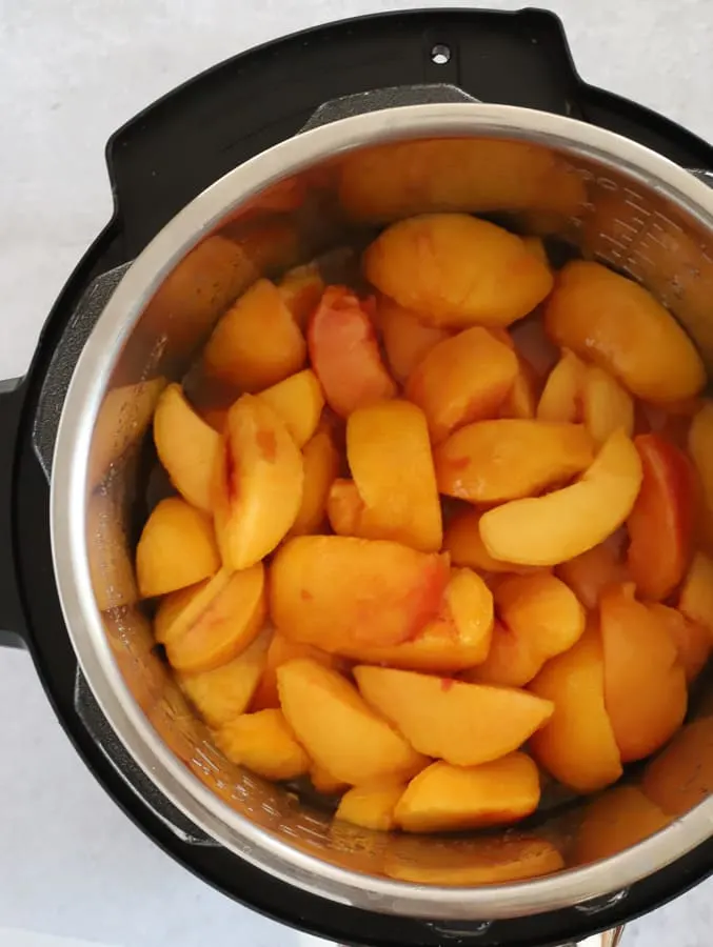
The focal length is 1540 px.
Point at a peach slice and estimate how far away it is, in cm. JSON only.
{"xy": [453, 713], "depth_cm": 50.1}
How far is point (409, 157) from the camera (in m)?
0.49
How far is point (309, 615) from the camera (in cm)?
51.0
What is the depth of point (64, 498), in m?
0.47
